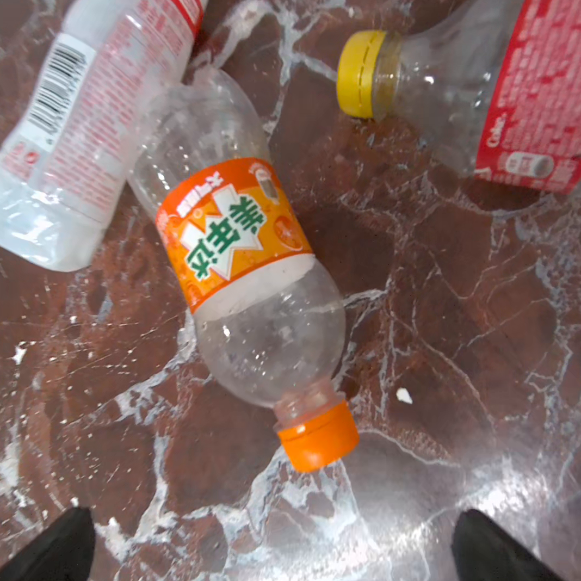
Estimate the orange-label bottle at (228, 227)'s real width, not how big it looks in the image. 5.2 cm
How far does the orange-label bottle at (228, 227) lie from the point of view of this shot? 13.5 cm
